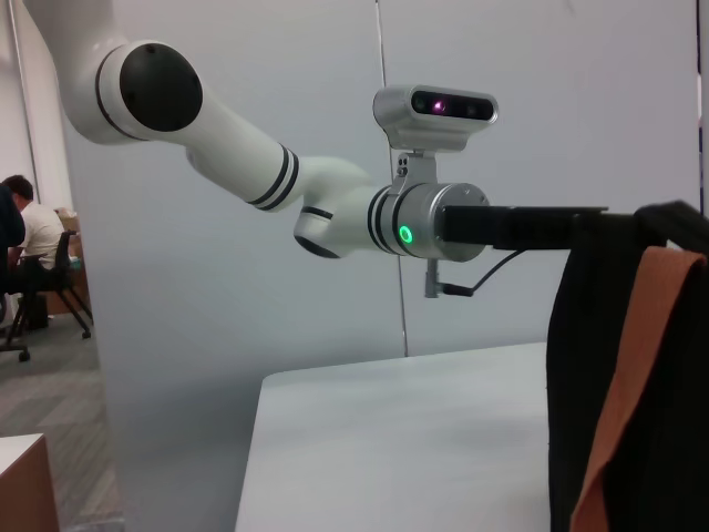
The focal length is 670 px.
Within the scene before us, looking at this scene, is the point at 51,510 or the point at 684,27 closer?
the point at 684,27

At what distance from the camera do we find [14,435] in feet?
6.635

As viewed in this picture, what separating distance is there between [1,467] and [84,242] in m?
0.448

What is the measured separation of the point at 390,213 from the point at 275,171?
10.4 cm

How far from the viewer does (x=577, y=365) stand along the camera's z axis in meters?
0.369

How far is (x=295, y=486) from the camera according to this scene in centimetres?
54.9

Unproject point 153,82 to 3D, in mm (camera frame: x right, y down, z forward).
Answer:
(-136, -120, 439)

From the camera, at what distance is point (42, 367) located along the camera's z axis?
2.699 m

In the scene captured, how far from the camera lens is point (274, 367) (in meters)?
0.868

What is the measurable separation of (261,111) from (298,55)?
0.260ft

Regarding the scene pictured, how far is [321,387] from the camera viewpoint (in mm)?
783

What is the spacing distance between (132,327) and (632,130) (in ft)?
2.232

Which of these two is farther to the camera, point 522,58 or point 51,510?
point 51,510

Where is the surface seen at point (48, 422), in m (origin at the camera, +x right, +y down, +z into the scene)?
(-0.964, 0.477, 2.081)

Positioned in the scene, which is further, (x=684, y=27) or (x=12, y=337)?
(x=12, y=337)

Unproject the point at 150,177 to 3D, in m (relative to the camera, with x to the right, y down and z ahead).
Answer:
(-0.259, -0.110, 0.824)

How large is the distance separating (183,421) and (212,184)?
1.008 feet

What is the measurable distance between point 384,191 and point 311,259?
0.345 metres

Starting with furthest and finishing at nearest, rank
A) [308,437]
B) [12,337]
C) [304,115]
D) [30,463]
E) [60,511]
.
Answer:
[12,337], [60,511], [30,463], [304,115], [308,437]

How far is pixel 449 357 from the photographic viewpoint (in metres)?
0.854

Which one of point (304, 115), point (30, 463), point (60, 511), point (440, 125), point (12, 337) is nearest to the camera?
point (440, 125)

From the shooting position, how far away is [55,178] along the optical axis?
3.507m

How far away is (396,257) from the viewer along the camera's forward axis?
2.823 ft
